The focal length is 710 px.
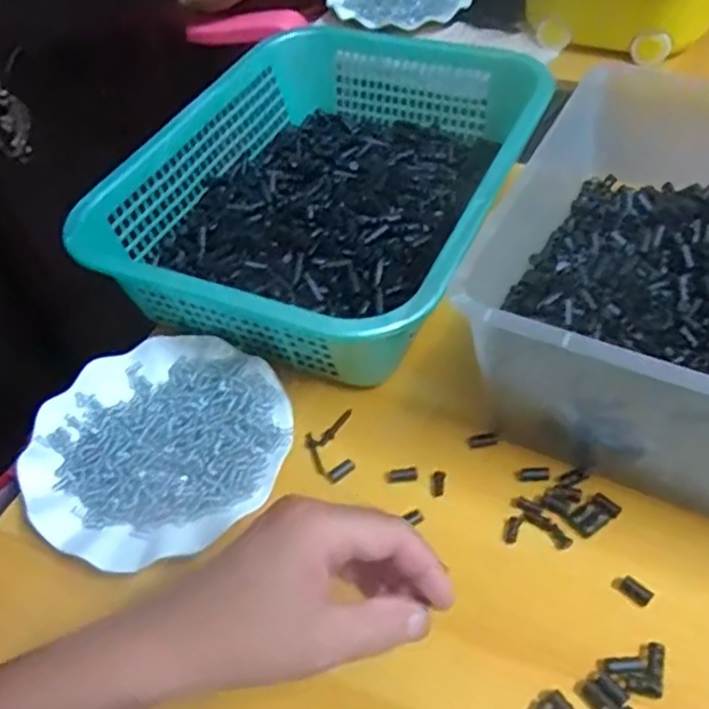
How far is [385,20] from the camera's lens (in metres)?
0.90

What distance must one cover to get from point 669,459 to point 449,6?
68.9cm

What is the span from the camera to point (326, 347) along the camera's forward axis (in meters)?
0.50

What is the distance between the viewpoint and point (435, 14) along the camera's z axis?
35.16 inches

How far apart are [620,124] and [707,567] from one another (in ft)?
1.14

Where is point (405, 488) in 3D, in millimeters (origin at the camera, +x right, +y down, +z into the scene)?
(34, 91, 479)

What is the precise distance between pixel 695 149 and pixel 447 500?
0.35 meters

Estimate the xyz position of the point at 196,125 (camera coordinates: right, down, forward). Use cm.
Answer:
(-14.3, -20.7, 64.1)

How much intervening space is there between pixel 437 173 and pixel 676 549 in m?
0.39

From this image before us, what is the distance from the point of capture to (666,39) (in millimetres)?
793

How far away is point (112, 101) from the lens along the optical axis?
81.1cm

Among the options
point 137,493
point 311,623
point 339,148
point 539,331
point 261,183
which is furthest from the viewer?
point 339,148

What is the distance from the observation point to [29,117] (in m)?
0.73

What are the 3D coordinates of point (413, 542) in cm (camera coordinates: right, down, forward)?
(2.8, 8.8, 33.2)

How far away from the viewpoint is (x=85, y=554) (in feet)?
1.47

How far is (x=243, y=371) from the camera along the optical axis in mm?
534

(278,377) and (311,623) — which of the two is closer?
(311,623)

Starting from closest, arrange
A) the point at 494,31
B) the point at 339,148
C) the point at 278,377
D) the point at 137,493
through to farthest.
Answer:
the point at 137,493 < the point at 278,377 < the point at 339,148 < the point at 494,31

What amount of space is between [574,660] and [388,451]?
176 mm

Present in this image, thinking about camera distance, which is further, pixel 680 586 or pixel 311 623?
pixel 680 586

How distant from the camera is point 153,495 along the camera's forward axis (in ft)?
1.56

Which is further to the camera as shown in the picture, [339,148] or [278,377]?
[339,148]

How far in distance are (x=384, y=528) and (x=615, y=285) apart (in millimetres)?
269
